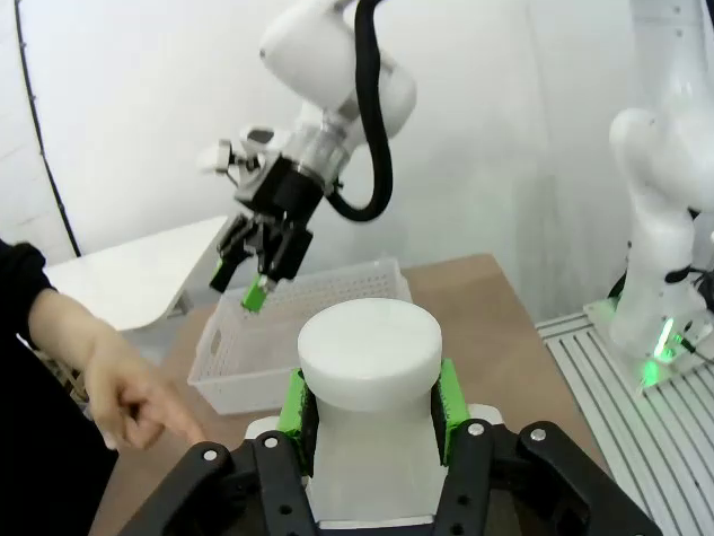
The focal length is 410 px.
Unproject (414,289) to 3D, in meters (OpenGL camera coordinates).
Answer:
(0.079, -0.029, -0.557)

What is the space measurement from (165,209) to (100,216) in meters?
0.293

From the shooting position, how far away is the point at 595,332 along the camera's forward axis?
53.8 cm

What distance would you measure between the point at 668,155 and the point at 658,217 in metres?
0.086

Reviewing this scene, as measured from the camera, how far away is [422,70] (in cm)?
91.2

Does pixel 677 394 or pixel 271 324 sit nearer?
pixel 677 394

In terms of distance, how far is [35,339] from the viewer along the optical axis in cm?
36.7

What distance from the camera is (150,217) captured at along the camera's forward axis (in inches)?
50.60

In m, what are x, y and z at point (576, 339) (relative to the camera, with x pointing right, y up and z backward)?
(0.324, -0.103, -0.537)

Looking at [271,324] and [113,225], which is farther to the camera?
[113,225]

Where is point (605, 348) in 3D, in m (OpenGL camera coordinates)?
(0.357, -0.113, -0.506)

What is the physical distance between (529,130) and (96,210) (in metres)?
1.444

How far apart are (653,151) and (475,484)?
0.429 metres

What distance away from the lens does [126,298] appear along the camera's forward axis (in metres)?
0.893

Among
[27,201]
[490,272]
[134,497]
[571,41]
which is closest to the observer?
[134,497]

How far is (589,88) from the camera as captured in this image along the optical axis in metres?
0.867

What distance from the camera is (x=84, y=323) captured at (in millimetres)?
356

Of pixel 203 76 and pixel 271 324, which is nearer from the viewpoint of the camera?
pixel 271 324

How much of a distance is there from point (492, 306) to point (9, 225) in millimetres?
1947

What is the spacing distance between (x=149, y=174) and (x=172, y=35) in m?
0.461

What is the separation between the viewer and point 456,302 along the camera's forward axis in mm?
521

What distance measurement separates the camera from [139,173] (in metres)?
1.206

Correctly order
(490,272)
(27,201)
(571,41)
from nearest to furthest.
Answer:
(490,272) → (571,41) → (27,201)
